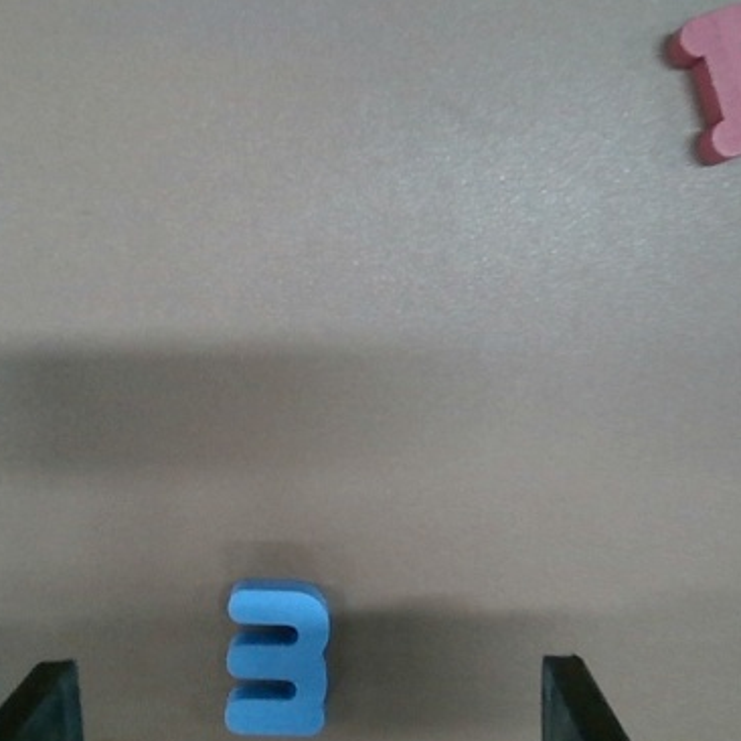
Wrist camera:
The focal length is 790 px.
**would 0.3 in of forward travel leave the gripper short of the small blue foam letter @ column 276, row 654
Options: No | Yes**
Yes

